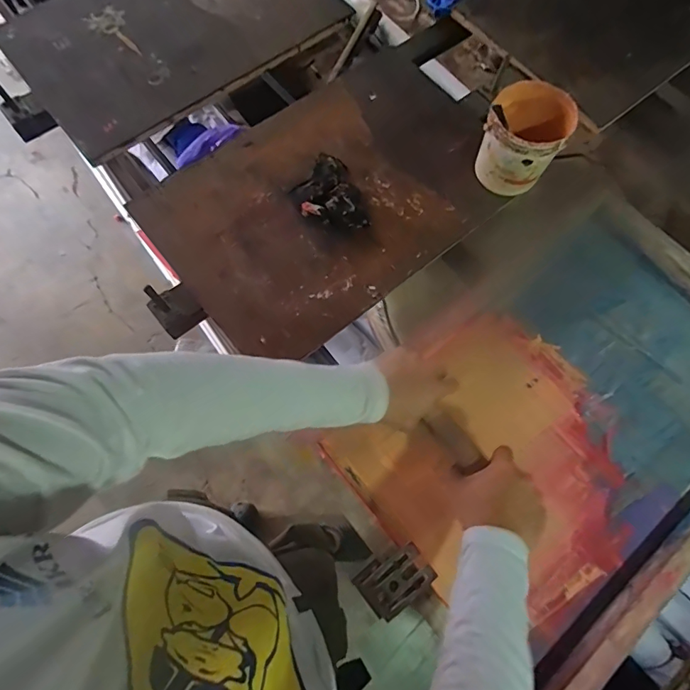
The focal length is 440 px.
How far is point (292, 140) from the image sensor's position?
78.3 centimetres

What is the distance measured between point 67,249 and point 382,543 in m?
1.735

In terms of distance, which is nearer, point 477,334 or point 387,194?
point 477,334

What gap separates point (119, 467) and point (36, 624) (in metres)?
0.149

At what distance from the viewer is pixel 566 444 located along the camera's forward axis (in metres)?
0.624

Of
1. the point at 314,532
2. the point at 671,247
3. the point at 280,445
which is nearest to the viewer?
the point at 671,247

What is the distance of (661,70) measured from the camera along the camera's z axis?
0.911 m

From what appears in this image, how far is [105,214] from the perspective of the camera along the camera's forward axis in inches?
71.04

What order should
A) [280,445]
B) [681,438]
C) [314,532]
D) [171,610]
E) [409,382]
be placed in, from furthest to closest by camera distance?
[280,445]
[314,532]
[681,438]
[409,382]
[171,610]

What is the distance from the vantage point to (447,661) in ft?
1.282

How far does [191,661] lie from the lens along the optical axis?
0.294 m

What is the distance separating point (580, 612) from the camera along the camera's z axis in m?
0.558

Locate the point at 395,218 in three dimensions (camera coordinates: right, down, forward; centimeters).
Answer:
(8.4, -21.4, 74.7)

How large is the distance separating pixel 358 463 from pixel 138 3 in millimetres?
1013

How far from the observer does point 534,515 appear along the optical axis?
48.0cm

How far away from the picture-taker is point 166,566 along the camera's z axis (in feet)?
1.191

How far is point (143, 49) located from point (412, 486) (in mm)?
983

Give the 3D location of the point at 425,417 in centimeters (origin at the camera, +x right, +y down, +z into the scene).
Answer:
(9.7, 8.7, 53.3)

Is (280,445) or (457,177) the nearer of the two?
(457,177)

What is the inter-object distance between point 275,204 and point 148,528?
548 mm

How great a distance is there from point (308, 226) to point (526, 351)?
0.397 m

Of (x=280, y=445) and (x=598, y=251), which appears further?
(x=280, y=445)

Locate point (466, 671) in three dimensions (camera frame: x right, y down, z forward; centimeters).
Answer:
(10.3, 27.8, 37.6)
